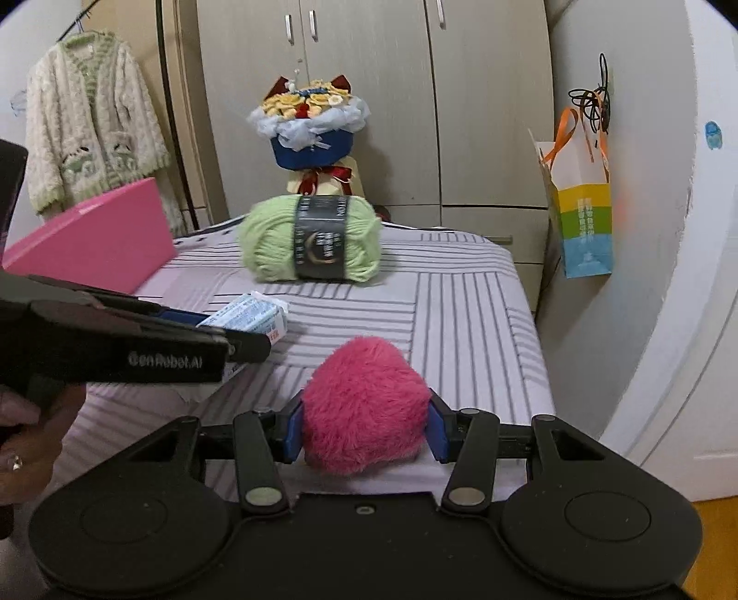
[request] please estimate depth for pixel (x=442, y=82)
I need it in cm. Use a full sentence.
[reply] The estimated depth of pixel (x=442, y=82) from the camera is 76.1 centimeters.
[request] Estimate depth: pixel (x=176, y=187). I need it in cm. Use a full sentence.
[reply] The estimated depth of pixel (x=176, y=187) from the camera is 117.3 centimeters.
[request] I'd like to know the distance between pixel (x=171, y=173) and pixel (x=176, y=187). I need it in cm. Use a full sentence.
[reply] The actual distance between pixel (x=171, y=173) and pixel (x=176, y=187) is close to 6.5 centimeters.
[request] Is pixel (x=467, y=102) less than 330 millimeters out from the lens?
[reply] nope
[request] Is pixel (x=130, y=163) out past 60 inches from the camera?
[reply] nope
